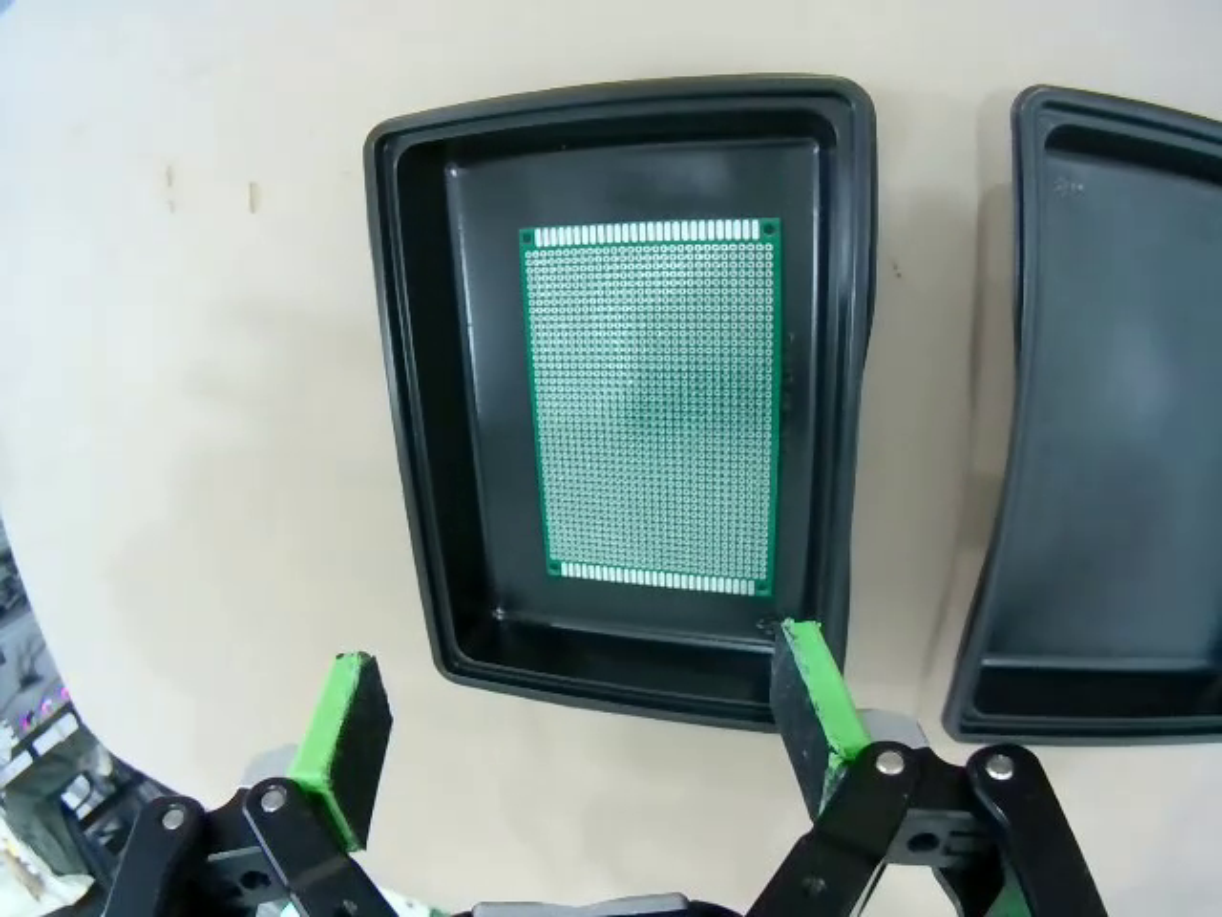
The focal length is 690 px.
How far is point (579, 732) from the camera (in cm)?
26.9
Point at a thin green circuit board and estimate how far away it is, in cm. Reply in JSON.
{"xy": [652, 316], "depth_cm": 20.1}
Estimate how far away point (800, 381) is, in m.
0.195
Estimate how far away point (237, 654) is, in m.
0.326
